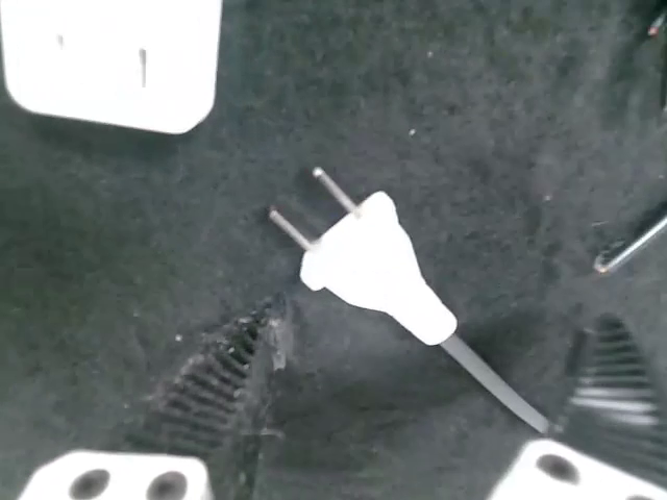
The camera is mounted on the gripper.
deeper object, the point at (444, 399) vs the point at (211, 136): The point at (444, 399)
camera-to-point at (278, 254) distance: 0.109 m
the point at (211, 136) / the point at (576, 125) distance: 0.078 m
line length the point at (562, 239) to the point at (444, 399): 0.054 m
